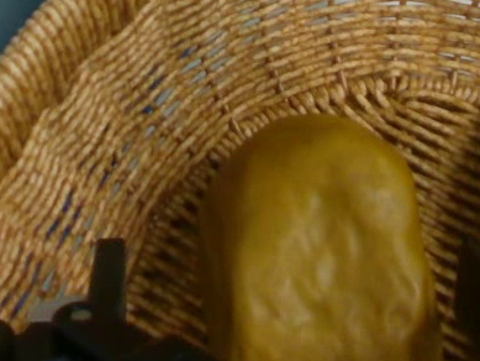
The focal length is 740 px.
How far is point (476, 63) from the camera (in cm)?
23.9
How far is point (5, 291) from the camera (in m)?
0.20
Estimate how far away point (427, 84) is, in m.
0.24
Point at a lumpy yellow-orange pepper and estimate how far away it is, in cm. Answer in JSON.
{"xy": [317, 257], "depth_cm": 17.8}
